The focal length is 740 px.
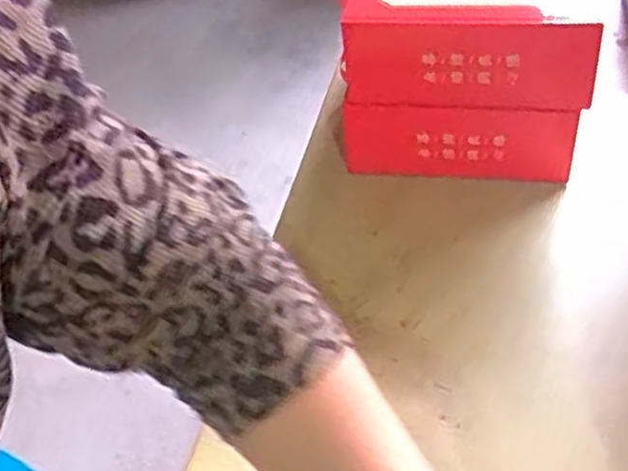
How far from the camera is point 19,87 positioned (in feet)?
0.84

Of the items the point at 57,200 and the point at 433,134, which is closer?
the point at 57,200

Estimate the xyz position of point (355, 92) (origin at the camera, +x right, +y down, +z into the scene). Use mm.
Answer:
(52, -177, 903)

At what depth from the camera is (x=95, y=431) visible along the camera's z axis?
1.52 meters

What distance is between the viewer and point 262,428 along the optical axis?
35.7 cm

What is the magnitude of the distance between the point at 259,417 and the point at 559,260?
70.3 centimetres

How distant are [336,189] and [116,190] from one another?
27.59 inches

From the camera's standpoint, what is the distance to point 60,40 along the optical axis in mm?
271

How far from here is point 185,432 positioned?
151.5 centimetres

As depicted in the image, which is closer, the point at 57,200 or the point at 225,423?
the point at 57,200

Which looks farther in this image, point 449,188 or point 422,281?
point 449,188

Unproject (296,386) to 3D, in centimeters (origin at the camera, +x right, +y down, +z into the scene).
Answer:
(-0.7, 7.0, 35.2)

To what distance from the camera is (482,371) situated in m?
0.73

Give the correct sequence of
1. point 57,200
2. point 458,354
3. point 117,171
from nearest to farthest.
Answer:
point 57,200
point 117,171
point 458,354

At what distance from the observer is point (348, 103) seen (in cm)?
91.9

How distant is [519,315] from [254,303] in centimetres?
50.0

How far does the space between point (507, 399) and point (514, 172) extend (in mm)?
302

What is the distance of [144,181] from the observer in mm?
309

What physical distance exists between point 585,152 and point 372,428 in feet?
2.36

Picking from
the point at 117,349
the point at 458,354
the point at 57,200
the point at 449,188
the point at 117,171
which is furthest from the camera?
the point at 449,188

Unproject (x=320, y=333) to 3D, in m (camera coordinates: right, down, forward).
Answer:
(0.004, 0.047, 0.365)

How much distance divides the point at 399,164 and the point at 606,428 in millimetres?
400

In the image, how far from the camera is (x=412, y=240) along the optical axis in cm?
85.2
